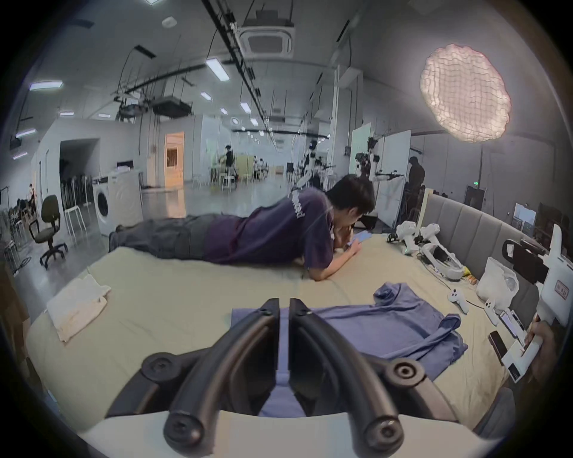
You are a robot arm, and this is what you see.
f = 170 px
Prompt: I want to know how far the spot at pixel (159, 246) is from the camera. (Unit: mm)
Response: 593 millimetres

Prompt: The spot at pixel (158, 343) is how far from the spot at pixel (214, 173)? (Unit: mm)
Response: 6822 millimetres

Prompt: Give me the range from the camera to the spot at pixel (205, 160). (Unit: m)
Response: 5.983 metres

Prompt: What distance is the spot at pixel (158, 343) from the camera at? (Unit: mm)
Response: 258 millimetres

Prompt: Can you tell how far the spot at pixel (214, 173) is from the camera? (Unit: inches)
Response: 238.9 inches

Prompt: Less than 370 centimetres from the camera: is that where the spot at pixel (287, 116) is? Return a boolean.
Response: false

